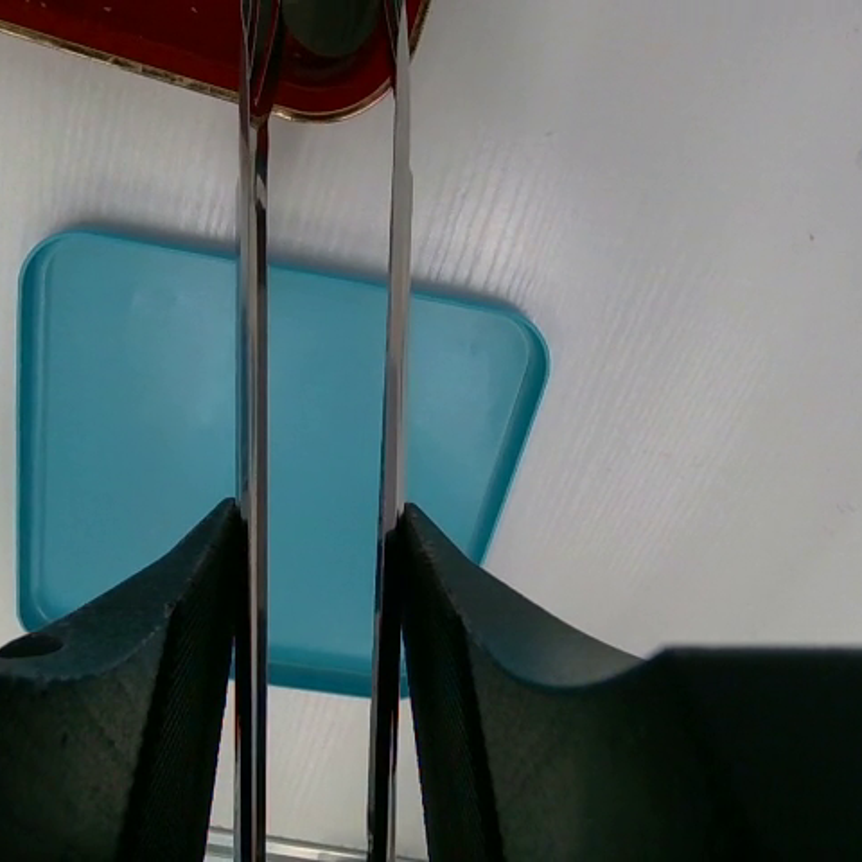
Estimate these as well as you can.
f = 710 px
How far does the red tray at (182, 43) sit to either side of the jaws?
4.2cm left, roughly.
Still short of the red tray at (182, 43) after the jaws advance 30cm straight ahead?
No
